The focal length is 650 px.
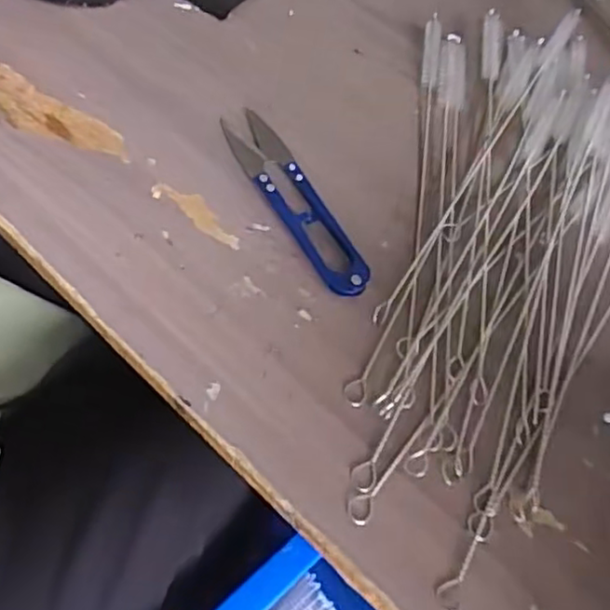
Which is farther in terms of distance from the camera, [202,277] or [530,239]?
[530,239]

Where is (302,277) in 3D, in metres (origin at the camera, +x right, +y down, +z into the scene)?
(-0.002, -0.014, 0.312)

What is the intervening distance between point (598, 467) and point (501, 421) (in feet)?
0.142

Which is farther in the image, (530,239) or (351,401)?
(530,239)

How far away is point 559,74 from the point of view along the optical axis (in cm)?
37.8

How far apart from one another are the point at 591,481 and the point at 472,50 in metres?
0.247

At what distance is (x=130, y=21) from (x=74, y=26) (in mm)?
34

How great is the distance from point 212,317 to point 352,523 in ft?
0.336

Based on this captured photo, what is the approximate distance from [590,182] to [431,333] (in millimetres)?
134

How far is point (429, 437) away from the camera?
11.36 inches

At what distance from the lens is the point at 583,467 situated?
29.8cm

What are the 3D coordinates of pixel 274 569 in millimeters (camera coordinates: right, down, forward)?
(-19, 143, 377)

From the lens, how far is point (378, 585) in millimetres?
265

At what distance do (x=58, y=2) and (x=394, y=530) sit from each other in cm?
33.8

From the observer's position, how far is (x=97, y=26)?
356mm

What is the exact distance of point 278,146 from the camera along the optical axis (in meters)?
0.337

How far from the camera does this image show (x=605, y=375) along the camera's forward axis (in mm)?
313

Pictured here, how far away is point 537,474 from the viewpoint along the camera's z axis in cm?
29.2

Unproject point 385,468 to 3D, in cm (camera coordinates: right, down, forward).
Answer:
(3.1, 6.6, 28.2)

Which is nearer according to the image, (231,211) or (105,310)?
(105,310)

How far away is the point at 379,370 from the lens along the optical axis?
0.296 meters
